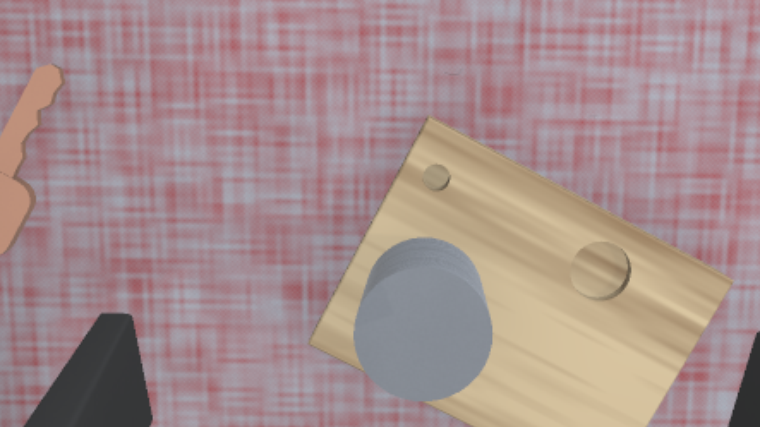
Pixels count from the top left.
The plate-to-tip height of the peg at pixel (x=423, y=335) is 3.5 cm.
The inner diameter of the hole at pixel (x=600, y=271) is 1.7 cm.
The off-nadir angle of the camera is 10 deg.
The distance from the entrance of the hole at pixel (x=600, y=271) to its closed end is 0.4 cm.
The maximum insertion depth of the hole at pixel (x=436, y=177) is 0.8 cm.
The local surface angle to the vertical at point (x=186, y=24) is 90 deg.
